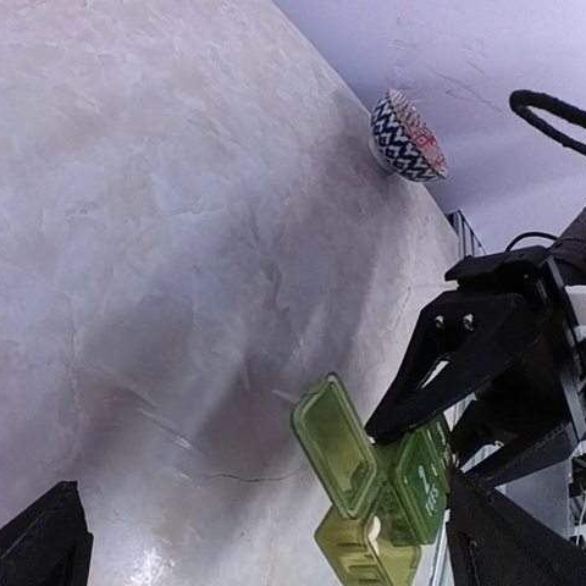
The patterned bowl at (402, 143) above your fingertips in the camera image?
Yes
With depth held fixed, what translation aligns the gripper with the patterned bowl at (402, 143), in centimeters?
Right: 13.9 centimetres, then up: 4.7 centimetres
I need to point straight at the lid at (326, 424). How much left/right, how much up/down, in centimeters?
Right: 1.8 centimetres, then up: 0.0 centimetres
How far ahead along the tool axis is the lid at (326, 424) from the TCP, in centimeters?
~2.9 centimetres
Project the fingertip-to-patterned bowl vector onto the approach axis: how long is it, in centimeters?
~35.6 centimetres
